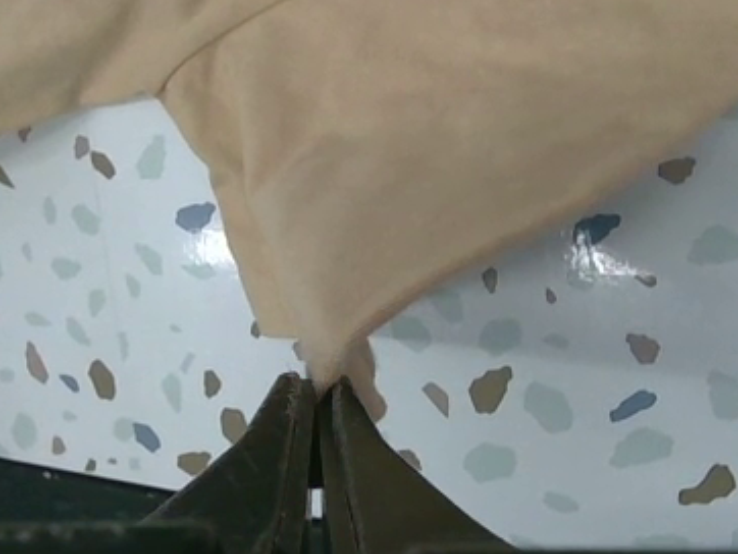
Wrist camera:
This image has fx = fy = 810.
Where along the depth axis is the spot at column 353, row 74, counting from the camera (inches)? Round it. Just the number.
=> 10
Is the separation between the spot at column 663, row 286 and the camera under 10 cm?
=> no
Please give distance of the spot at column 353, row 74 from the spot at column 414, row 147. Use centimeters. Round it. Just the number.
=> 3
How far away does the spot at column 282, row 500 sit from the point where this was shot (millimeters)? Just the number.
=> 84
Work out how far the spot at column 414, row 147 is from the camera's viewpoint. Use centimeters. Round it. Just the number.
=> 25
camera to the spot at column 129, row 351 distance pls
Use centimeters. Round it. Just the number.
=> 34
